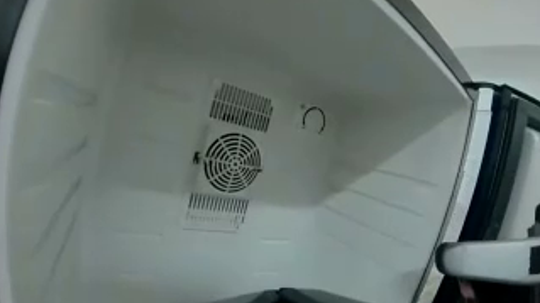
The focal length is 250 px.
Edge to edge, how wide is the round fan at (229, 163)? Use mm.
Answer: about 82 millimetres
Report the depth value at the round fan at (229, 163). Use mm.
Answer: about 356 millimetres
